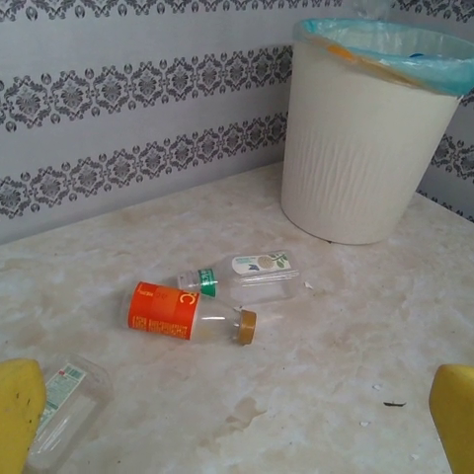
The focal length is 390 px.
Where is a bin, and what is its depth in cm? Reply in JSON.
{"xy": [359, 148], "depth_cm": 53.5}
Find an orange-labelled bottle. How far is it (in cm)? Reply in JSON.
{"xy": [187, 314], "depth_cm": 44.7}
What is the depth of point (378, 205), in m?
0.600
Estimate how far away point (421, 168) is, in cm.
57.8
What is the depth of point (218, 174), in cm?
81.2
